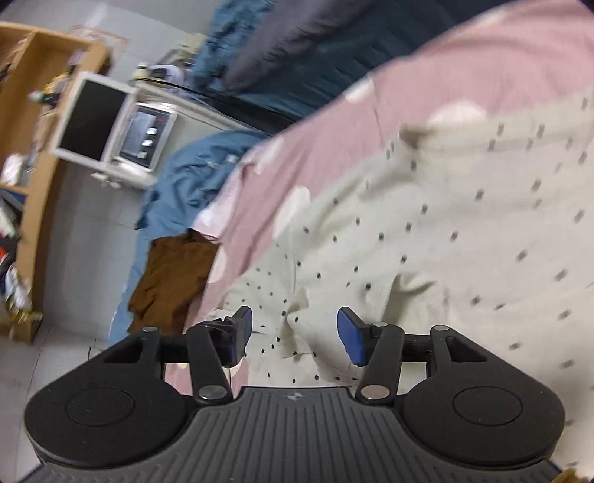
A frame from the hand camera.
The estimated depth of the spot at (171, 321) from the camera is 50.4 cm.
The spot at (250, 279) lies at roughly 35.3 cm from the camera.
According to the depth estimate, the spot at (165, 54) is 162.5 cm from the camera.
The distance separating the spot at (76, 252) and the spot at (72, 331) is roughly 44.7 cm.
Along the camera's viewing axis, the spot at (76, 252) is 106.9 cm out.
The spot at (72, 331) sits 106.3 cm from the camera.
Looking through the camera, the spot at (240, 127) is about 98.9 cm away.
